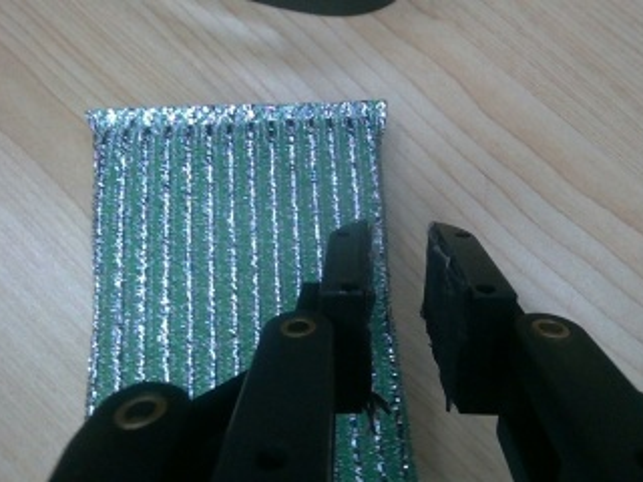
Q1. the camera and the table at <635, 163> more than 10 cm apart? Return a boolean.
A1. True

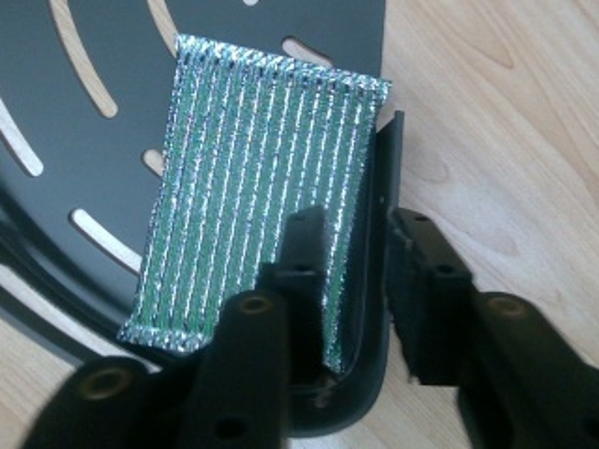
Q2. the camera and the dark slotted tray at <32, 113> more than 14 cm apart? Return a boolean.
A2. True

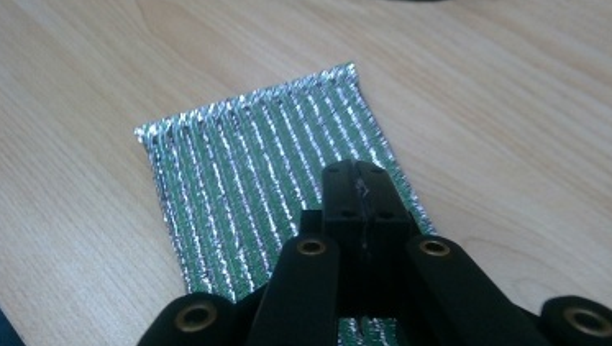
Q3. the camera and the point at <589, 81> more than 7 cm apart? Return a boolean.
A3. True

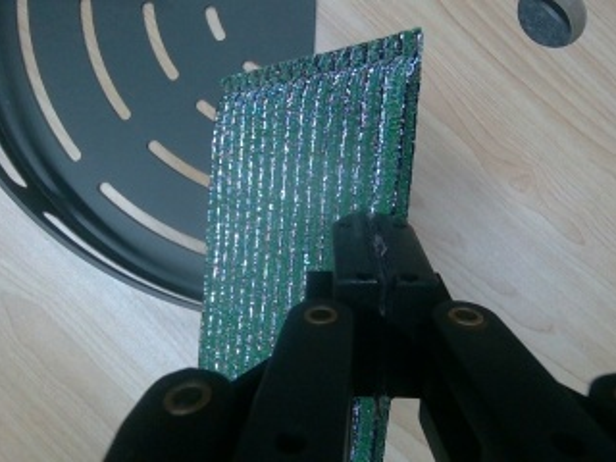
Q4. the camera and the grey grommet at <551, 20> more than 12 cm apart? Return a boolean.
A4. True

